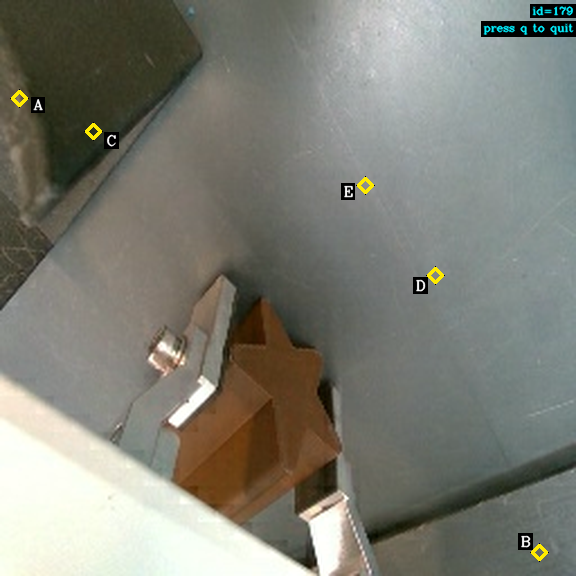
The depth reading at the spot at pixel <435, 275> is five inches.
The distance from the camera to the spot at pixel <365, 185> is five inches.
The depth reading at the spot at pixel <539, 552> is seven inches.
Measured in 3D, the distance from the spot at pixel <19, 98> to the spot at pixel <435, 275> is five inches.
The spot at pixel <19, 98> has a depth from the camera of two inches.
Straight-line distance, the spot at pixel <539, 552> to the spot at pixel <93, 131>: nine inches.
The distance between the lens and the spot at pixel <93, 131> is two inches.
